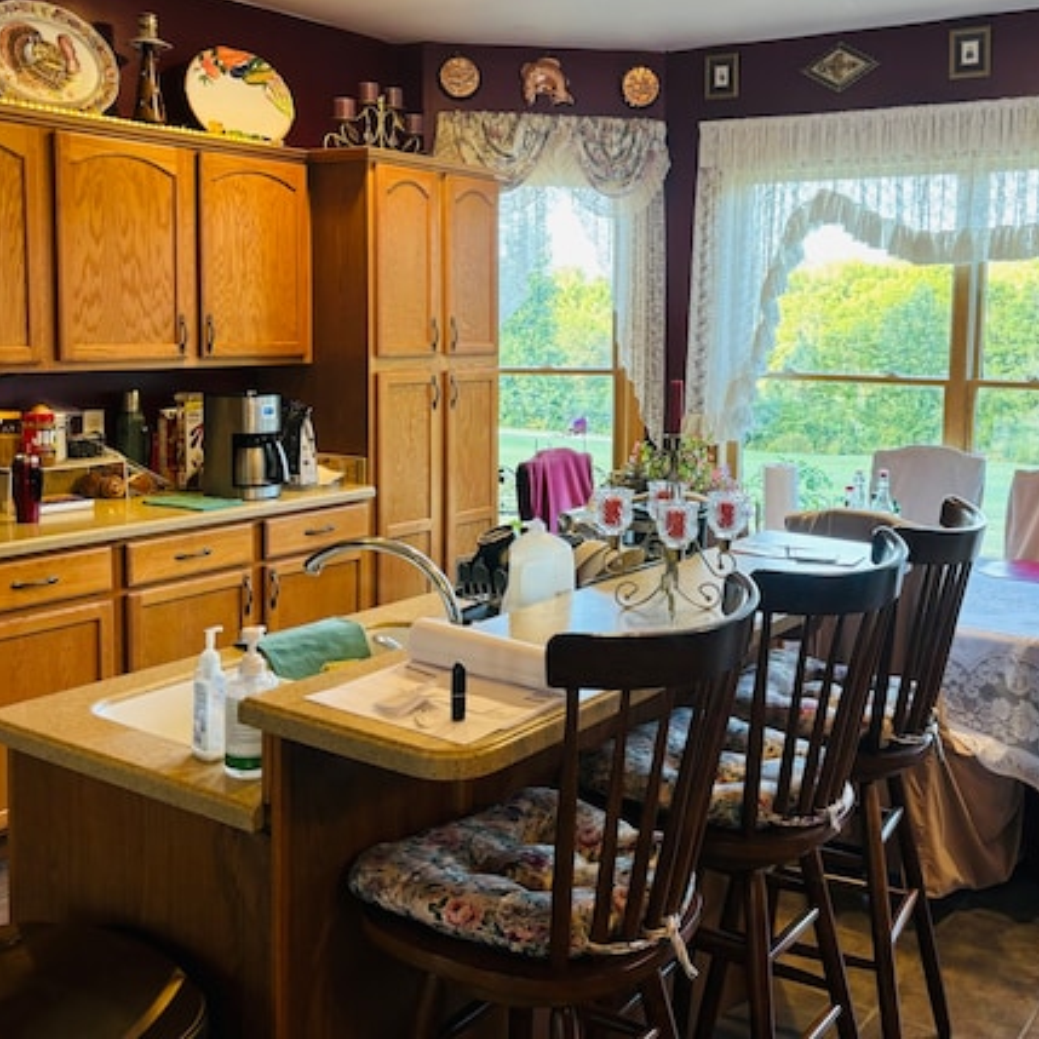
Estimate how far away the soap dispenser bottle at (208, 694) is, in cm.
182.8
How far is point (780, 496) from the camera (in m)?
4.11
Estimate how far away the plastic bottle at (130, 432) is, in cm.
412.5
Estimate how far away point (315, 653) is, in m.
2.21
